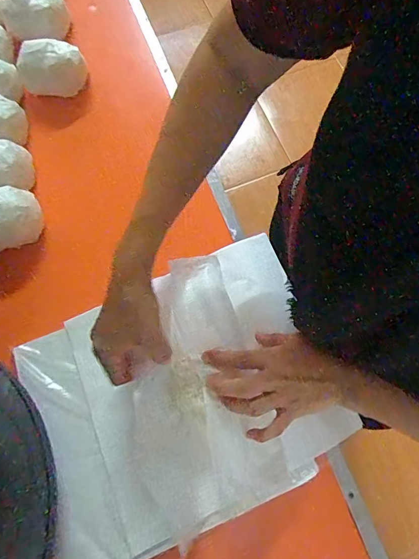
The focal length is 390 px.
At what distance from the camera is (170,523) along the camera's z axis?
0.44 metres

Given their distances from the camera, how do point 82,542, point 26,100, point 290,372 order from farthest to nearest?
point 26,100 → point 82,542 → point 290,372

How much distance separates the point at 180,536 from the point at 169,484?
0.155 feet

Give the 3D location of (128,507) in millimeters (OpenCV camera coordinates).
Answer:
(-78, 228, 454)

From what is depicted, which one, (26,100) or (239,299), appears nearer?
(239,299)

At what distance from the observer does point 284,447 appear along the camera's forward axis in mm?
435

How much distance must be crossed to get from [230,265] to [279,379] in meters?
0.15

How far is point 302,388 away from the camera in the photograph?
394 mm

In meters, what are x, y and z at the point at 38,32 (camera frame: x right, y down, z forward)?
(-0.259, -0.379, 0.595)

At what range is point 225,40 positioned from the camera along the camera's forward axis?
312mm

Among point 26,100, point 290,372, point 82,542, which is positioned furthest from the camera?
point 26,100

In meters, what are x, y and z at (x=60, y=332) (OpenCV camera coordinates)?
(-0.173, 0.059, 0.513)

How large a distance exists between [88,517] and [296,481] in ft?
0.70

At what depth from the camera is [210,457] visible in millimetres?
441

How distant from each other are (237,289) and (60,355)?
217 mm

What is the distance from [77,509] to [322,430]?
264 millimetres

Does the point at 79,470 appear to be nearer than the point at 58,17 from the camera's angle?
Yes

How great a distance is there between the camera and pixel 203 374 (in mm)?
419

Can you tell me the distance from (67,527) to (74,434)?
0.275ft

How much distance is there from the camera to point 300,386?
0.39 m

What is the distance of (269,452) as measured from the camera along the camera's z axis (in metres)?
0.43

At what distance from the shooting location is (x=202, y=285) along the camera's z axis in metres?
0.47
